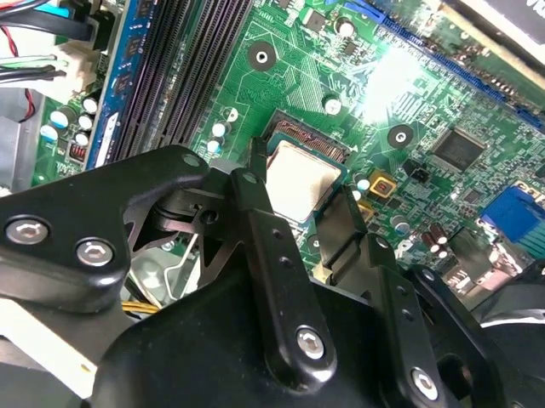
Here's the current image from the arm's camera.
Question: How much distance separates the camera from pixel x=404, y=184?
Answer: Close to 17.6 centimeters.

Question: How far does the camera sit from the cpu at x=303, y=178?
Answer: It's roughly 15.4 centimeters from the lens.

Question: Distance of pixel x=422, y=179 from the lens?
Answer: Maybe 16.4 centimeters.

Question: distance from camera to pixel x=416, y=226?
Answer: Roughly 19.0 centimeters from the viewpoint.

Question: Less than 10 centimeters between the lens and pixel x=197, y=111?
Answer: no

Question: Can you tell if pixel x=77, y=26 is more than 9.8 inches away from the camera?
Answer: no

